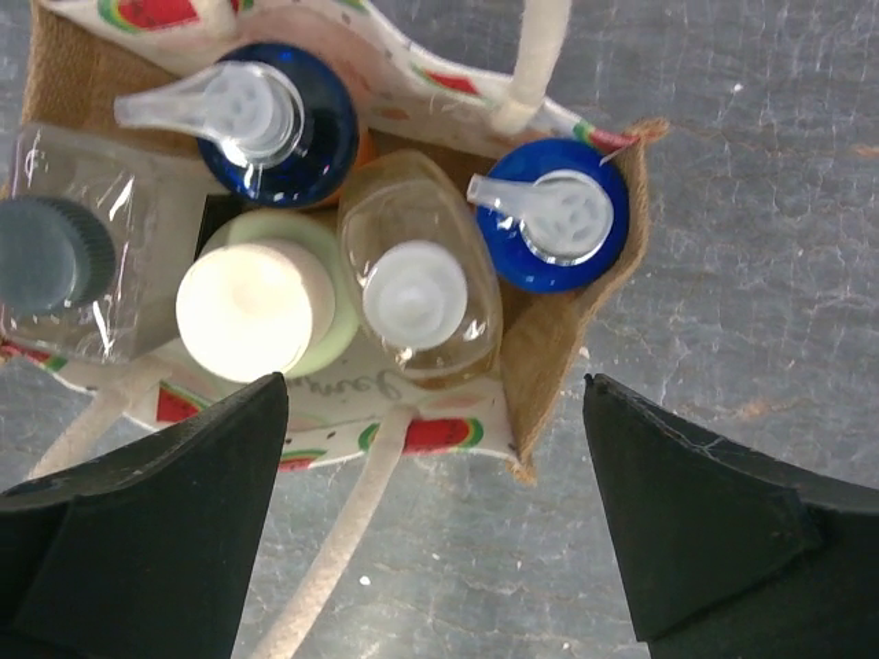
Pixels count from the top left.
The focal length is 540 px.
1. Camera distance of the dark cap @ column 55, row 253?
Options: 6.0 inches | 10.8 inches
6.0 inches
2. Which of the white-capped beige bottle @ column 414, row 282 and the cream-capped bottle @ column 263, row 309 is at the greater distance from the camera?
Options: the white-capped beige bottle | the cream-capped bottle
the cream-capped bottle
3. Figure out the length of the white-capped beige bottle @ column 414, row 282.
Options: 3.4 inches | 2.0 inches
3.4 inches
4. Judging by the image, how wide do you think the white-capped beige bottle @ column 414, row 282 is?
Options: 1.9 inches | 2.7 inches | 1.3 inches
1.9 inches
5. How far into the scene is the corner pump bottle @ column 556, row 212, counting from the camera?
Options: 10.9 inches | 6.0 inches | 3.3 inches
6.0 inches
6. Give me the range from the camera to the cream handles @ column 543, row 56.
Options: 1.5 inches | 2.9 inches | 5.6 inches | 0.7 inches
5.6 inches
